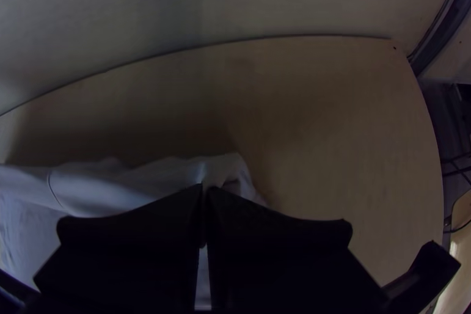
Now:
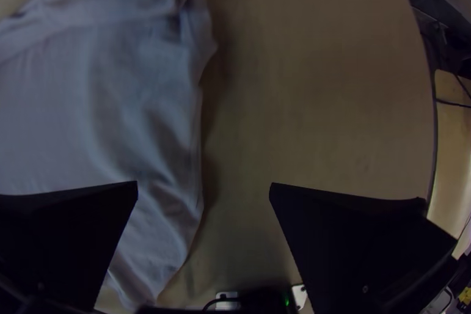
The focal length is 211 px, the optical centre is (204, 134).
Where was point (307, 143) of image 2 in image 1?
out of view
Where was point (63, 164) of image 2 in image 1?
out of view
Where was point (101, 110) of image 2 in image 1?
out of view
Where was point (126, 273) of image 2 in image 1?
out of view
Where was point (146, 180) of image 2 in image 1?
out of view
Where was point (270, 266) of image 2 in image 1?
out of view
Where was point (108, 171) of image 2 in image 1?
out of view
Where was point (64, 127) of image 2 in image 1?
out of view
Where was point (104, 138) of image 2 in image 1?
out of view
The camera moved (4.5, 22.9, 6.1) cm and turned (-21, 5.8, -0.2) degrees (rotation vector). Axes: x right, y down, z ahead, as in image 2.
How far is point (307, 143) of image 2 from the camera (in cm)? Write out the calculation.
Same point in image 1: out of view, so can't triangulate
Depth by eye ≈ 18.0 cm
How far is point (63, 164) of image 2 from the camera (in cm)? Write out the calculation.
Same point in image 1: out of view, so can't triangulate
Depth by eye ≈ 21.1 cm
